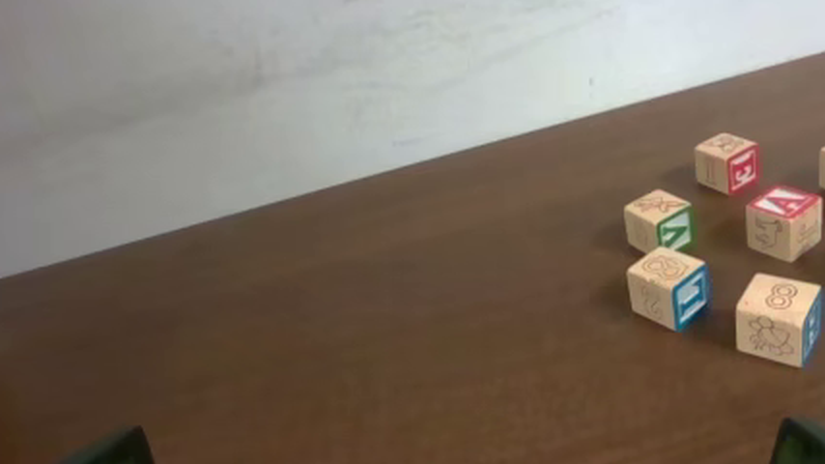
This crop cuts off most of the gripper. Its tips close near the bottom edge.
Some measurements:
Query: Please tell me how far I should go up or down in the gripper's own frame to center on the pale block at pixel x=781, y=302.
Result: down: 3.5 in
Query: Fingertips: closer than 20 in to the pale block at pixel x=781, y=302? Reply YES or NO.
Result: YES
